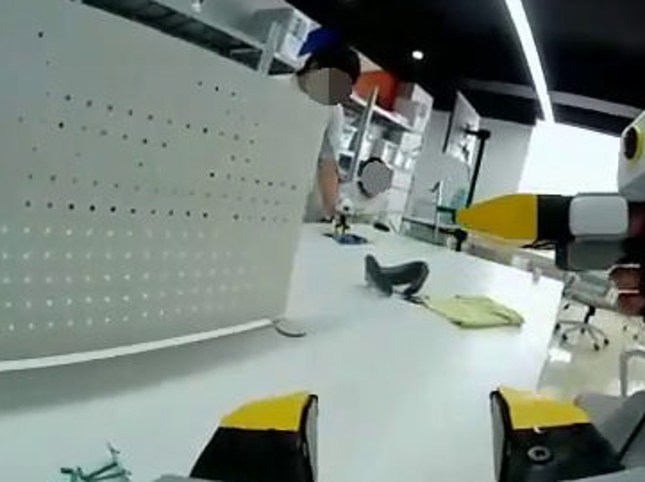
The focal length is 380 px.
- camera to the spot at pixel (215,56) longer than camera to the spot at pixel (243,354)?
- no
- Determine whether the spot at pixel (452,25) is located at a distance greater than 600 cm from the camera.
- no
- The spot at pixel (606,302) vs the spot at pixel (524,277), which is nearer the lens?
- the spot at pixel (524,277)
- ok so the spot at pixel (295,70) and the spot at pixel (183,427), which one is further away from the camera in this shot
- the spot at pixel (295,70)
